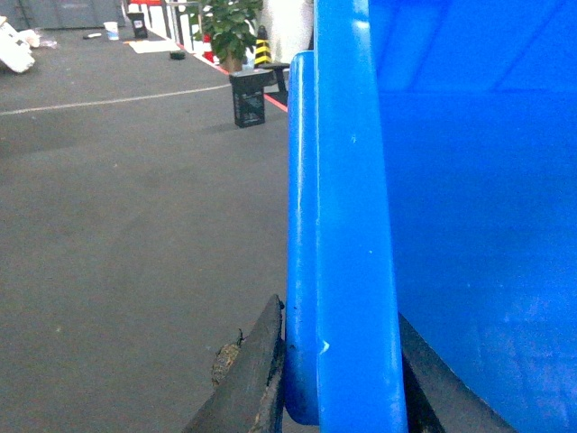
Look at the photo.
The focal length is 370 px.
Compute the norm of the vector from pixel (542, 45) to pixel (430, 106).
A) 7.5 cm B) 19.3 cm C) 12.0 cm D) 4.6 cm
A)
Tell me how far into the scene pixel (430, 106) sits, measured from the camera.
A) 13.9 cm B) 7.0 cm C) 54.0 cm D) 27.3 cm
D)
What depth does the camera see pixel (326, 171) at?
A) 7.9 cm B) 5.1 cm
A)
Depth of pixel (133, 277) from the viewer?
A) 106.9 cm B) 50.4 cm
B)
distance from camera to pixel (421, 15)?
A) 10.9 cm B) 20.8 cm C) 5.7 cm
B)
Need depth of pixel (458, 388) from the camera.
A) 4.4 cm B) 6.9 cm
B)
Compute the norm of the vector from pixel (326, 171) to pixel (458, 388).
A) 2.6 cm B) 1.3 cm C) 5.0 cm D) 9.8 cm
C)
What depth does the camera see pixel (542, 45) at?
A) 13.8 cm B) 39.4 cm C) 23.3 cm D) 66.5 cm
C)
